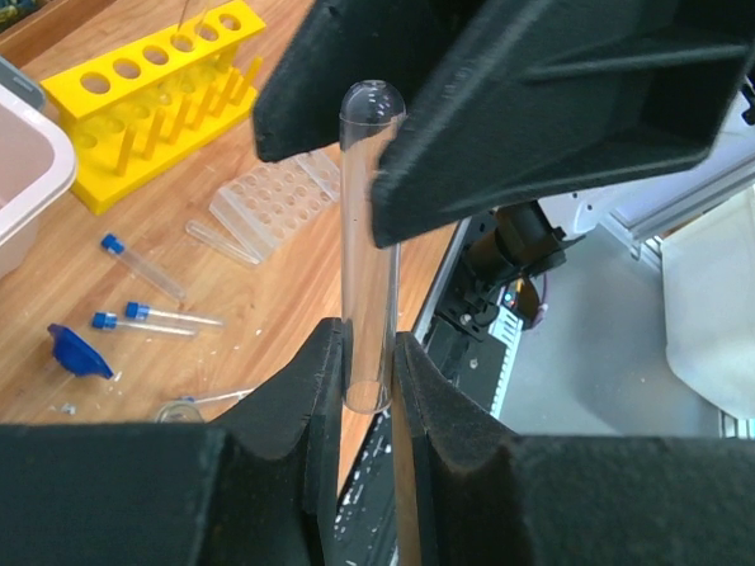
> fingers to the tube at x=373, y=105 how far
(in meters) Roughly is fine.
0.07
